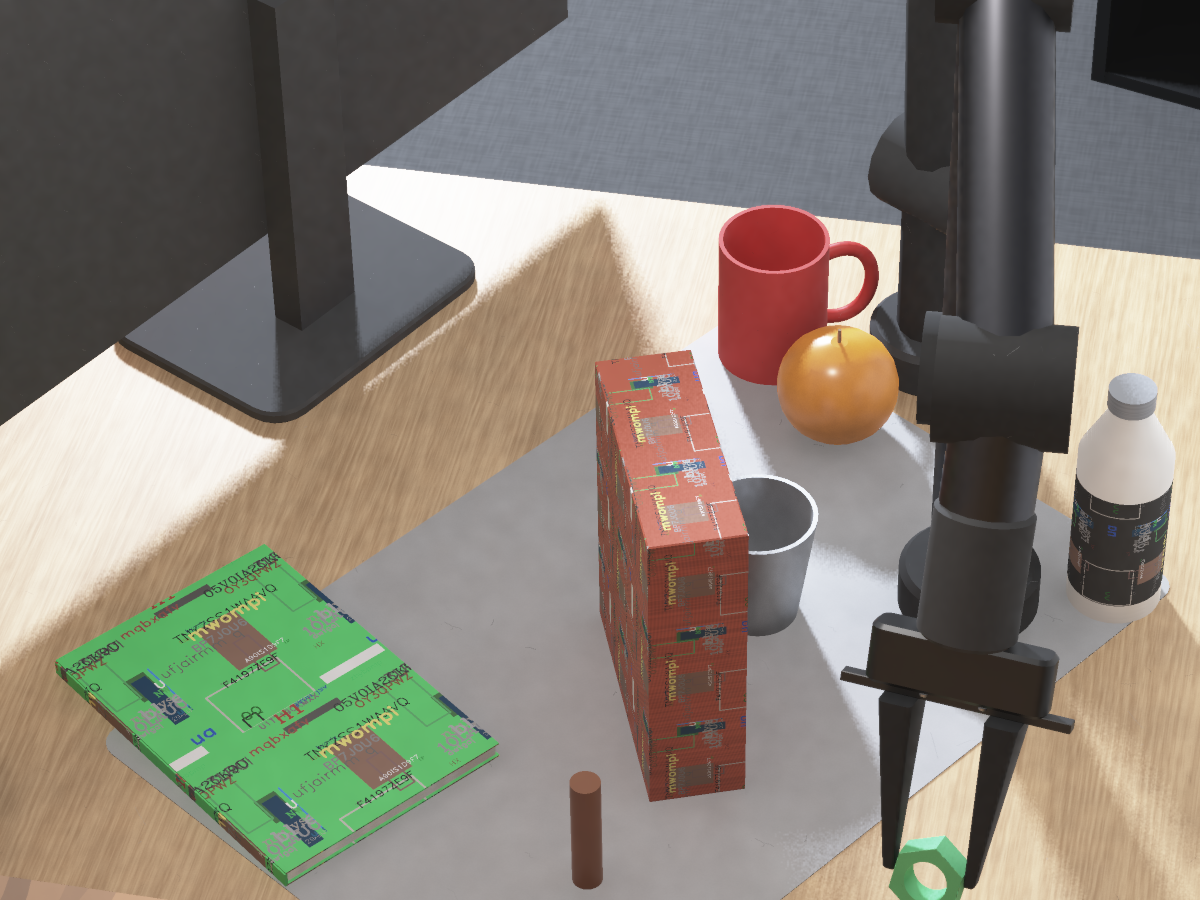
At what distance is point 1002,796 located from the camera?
7.099 ft

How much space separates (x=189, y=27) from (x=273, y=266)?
232 millimetres

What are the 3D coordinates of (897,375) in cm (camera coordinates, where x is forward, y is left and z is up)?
(258.8, -19.8, 5.0)

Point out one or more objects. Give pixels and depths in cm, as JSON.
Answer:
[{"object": "nut", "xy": [935, 855], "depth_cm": 218.0}, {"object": "mug", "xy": [778, 286], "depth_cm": 259.8}]

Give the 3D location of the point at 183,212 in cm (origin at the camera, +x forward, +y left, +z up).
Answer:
(257.1, 27.6, 15.7)

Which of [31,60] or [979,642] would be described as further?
[31,60]

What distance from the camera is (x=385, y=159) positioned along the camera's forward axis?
4164 mm

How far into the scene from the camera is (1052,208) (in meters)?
2.105

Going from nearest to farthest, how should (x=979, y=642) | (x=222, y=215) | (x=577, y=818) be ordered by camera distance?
(x=979, y=642)
(x=577, y=818)
(x=222, y=215)

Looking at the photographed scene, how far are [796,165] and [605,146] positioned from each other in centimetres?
20.7

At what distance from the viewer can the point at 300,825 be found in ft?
7.664

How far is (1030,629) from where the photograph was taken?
2.471m

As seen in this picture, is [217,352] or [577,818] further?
[217,352]

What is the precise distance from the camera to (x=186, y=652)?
2.450 meters

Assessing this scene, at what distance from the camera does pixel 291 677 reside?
7.978ft

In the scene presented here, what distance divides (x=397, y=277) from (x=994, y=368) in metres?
0.759

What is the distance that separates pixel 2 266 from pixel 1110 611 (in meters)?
0.733

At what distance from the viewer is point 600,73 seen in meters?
4.277
